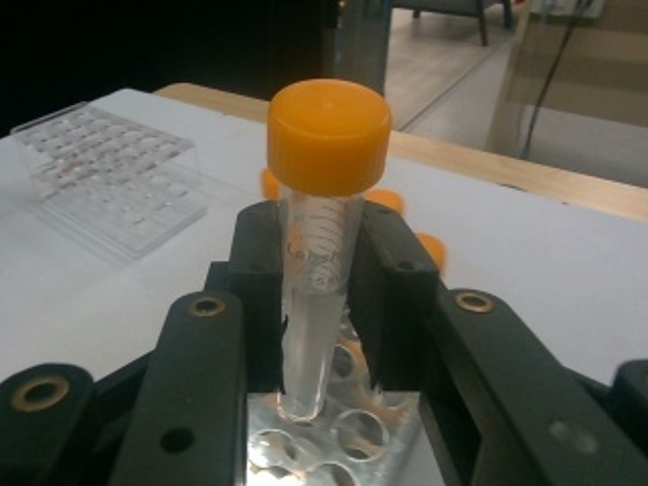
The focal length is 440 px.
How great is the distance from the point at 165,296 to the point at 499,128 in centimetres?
154.5

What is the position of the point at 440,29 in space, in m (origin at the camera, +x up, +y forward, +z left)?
(1.741, 3.671, -0.938)

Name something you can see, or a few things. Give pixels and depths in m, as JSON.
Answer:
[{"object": "tube", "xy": [320, 244], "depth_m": 0.086}]

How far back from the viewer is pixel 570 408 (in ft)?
0.18

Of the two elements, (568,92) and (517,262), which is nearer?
(517,262)

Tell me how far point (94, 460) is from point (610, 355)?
31.2 centimetres

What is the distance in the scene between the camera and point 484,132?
2.16 meters

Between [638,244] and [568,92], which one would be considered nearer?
[638,244]

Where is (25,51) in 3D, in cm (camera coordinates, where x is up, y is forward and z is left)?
(38.3, 82.0, 59.5)

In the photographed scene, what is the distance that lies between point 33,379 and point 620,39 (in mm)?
1600

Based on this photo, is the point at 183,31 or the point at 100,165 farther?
the point at 183,31

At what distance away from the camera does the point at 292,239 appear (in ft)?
0.28

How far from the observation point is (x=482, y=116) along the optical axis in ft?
7.60

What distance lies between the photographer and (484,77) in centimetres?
276.0

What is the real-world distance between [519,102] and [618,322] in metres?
1.39

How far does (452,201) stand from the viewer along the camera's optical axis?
0.42 metres

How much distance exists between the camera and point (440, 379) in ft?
0.25

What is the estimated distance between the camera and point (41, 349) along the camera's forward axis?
276 millimetres
